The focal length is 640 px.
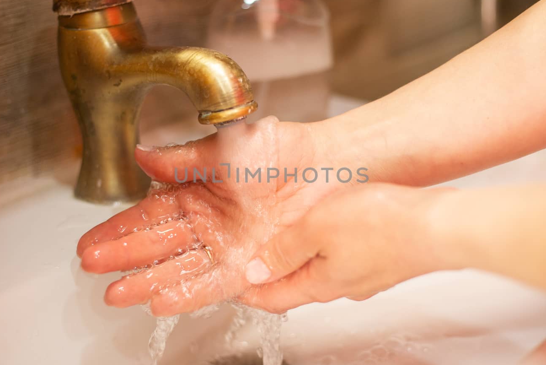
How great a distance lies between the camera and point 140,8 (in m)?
0.64

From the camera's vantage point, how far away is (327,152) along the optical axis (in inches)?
21.8

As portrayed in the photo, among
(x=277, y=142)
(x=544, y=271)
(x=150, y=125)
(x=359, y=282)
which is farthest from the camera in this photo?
(x=150, y=125)

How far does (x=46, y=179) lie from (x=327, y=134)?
0.91 feet

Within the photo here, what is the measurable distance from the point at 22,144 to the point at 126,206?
12cm

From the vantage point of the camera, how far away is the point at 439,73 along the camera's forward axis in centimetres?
55

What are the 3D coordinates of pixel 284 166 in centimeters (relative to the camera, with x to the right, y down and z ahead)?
(1, -1, 53)

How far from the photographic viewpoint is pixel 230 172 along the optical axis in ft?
1.65

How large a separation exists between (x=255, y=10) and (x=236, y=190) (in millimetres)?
257

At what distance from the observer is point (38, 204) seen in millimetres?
600

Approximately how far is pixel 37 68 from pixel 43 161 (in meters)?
0.09

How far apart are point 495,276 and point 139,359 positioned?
1.10ft

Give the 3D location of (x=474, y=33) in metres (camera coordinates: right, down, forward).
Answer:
(0.30, -0.22, 0.94)

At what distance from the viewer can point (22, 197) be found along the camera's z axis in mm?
608

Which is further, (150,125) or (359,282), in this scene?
(150,125)

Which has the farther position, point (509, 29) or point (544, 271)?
point (509, 29)

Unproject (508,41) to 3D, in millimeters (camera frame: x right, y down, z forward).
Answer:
(196, -117, 533)

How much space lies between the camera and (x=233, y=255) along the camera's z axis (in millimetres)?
513

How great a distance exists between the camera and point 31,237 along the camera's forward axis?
1.82 ft

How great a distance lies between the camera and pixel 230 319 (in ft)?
1.94

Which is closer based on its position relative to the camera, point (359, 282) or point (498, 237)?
point (498, 237)

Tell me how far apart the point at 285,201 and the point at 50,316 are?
8.2 inches

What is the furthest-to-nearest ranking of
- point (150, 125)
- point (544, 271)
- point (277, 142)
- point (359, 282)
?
point (150, 125) → point (277, 142) → point (359, 282) → point (544, 271)
